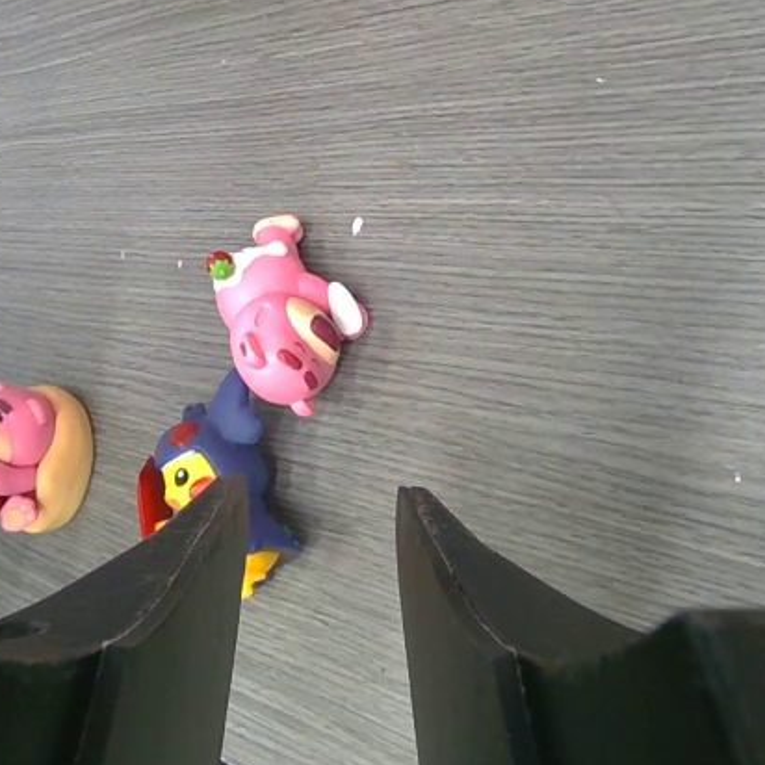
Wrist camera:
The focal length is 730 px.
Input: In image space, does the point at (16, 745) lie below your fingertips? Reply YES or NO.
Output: YES.
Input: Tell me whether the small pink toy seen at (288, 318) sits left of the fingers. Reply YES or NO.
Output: YES.
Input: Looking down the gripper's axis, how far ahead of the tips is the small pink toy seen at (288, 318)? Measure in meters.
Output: 0.076 m.
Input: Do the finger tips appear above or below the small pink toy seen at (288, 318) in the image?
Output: Below.
